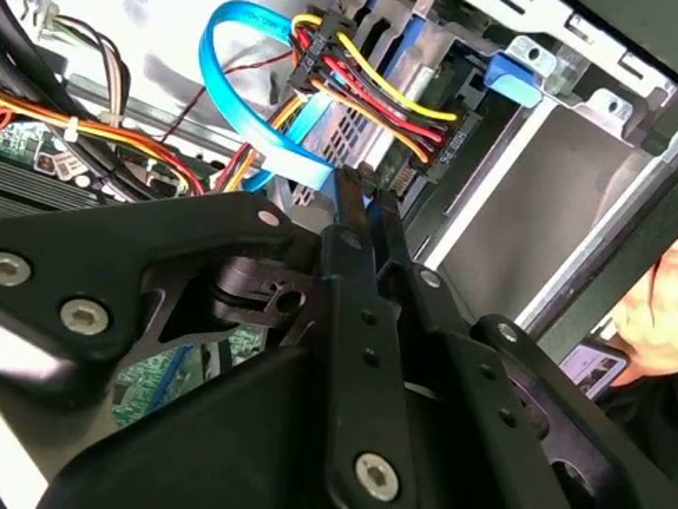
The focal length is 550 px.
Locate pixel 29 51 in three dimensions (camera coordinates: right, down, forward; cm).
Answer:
(-10.6, -6.9, 18.0)

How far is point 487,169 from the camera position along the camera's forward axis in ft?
0.61

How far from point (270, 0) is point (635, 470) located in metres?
0.27

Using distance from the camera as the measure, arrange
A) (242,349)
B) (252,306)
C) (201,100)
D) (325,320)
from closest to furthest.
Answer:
1. (325,320)
2. (252,306)
3. (201,100)
4. (242,349)

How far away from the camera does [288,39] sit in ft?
0.56

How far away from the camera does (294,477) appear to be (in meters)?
0.07

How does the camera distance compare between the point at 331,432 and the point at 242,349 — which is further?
the point at 242,349

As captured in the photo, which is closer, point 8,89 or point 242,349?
point 8,89

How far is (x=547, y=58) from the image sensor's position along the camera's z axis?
0.16m

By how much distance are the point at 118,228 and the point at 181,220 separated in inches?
0.52

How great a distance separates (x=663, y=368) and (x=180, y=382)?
0.43 metres

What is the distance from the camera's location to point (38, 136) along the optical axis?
281 millimetres

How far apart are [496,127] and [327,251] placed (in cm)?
9.2

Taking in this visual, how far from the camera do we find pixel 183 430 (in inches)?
2.60

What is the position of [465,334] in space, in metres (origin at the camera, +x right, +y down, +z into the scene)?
(0.026, 0.016, 0.114)

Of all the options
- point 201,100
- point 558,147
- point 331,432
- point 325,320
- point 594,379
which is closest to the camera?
point 331,432

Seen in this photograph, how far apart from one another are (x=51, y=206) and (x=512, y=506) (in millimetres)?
303

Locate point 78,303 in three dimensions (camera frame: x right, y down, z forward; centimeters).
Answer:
(-3.4, 0.6, 7.0)

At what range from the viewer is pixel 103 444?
6.2 centimetres

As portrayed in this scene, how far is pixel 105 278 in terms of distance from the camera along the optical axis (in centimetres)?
7.6

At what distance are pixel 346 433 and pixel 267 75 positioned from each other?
268 mm

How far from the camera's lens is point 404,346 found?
4.49 inches

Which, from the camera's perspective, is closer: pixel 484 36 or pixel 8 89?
pixel 484 36
